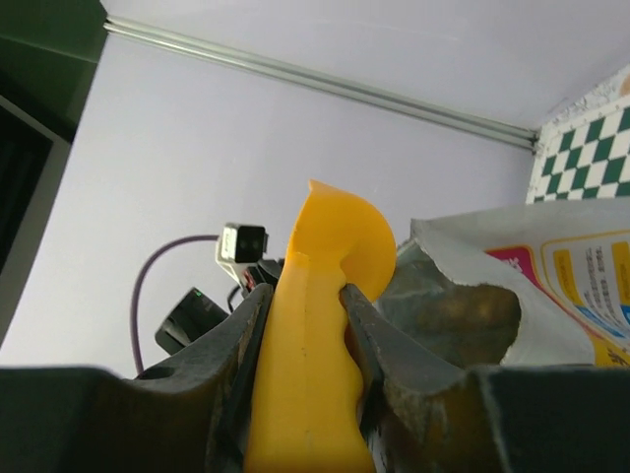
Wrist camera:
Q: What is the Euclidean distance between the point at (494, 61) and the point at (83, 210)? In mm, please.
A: 846
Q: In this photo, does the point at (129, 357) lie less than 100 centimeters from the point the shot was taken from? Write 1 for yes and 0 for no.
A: 1
